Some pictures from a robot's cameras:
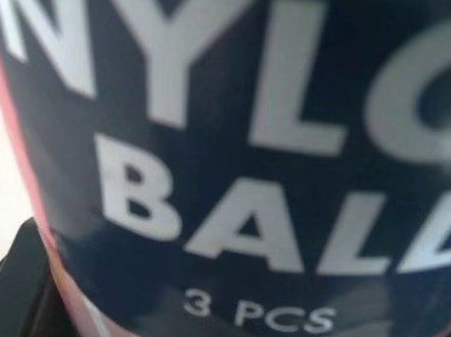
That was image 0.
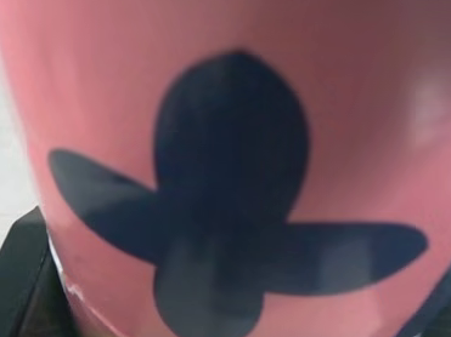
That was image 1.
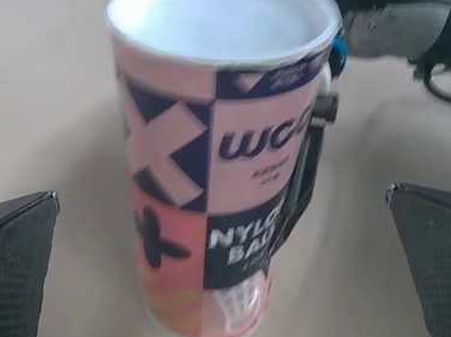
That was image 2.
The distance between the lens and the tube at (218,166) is 0.152 metres.
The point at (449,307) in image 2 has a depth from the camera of 0.083 metres.
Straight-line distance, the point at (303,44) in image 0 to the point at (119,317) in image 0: 0.035 metres.
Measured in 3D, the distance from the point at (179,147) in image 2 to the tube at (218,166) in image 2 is 0.014 metres.
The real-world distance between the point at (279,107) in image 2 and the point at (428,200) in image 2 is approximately 0.063 metres.
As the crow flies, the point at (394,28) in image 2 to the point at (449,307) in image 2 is 0.270 metres.
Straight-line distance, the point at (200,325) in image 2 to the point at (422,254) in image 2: 0.140 metres.
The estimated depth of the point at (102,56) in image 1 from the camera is 0.044 metres.
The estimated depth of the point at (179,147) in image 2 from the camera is 0.149 metres.
